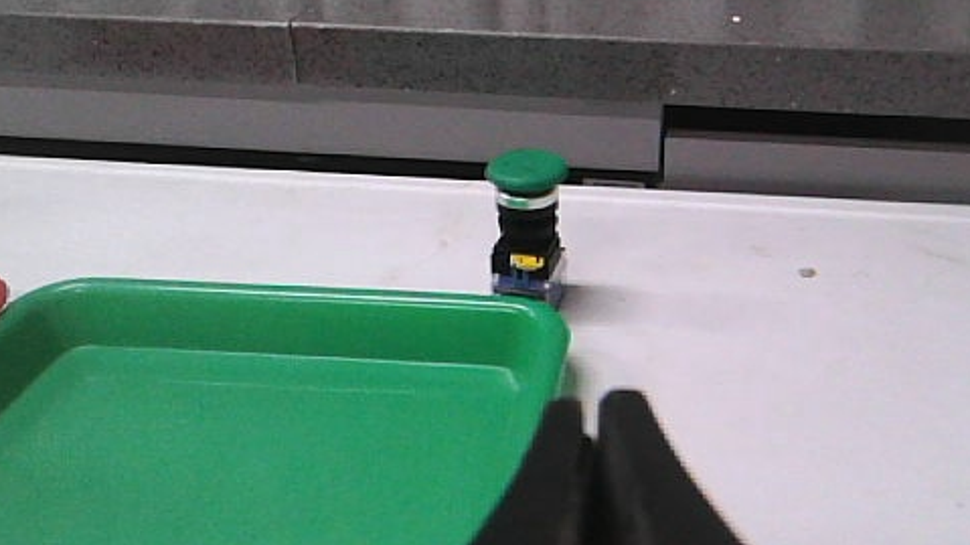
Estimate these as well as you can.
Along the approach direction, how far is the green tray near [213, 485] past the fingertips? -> 21.7 cm.
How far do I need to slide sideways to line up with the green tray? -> 14.3 cm to the left.
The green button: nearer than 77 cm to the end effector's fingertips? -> Yes.
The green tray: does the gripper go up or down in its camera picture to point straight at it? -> Down.
